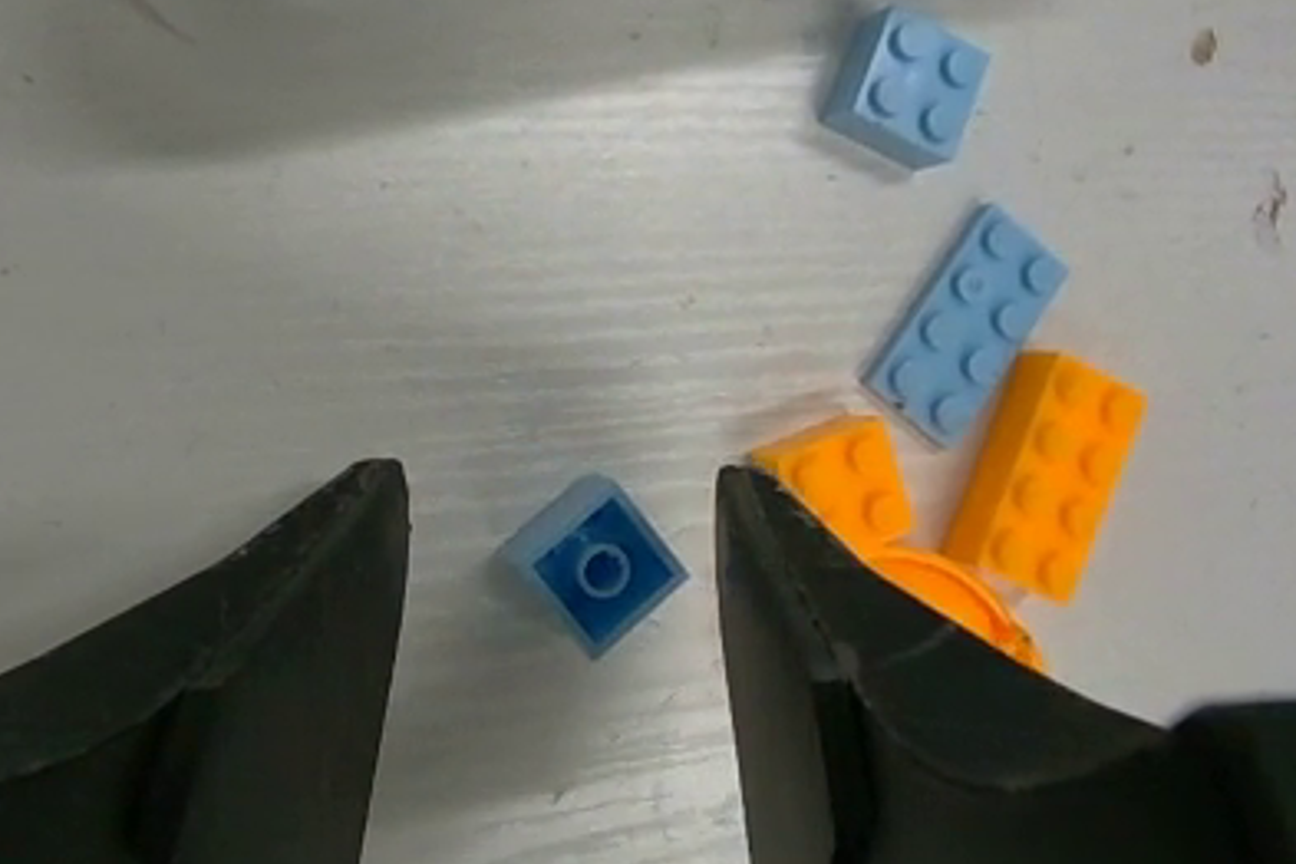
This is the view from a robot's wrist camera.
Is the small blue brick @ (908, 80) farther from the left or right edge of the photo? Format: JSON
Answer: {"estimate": "left"}
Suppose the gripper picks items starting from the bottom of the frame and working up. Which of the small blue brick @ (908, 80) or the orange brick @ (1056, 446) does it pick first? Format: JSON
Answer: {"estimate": "the orange brick"}
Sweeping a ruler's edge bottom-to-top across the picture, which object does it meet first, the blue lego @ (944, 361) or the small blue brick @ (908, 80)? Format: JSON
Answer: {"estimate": "the blue lego"}
